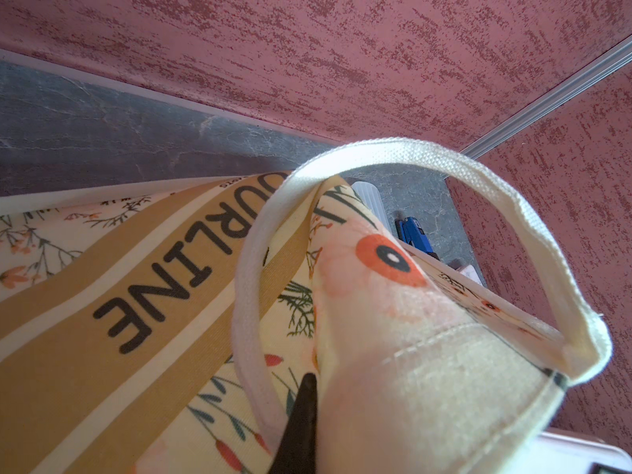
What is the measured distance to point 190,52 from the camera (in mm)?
342

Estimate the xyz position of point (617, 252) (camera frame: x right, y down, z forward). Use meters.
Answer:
(0.653, 0.032, 0.552)

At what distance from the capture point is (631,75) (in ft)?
1.729

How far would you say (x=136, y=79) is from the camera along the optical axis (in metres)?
0.355

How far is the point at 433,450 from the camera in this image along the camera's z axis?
0.060 meters

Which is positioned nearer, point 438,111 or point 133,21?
point 133,21

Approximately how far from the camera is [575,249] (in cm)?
60.6

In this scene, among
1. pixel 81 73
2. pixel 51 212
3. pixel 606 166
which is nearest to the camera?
pixel 51 212

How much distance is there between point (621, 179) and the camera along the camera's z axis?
0.544 meters

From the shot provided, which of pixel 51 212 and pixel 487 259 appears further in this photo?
pixel 487 259

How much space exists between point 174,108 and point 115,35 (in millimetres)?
86

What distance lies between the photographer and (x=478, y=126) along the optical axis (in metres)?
0.670

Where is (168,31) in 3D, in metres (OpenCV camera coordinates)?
(-0.172, -0.226, 0.314)

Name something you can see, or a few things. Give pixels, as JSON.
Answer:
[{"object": "white handle", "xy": [521, 213]}]

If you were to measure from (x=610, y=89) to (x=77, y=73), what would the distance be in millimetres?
952

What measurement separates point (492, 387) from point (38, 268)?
28.7 cm

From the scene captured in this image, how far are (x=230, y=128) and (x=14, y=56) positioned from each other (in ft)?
0.726

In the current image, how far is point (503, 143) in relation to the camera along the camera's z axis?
0.714 metres
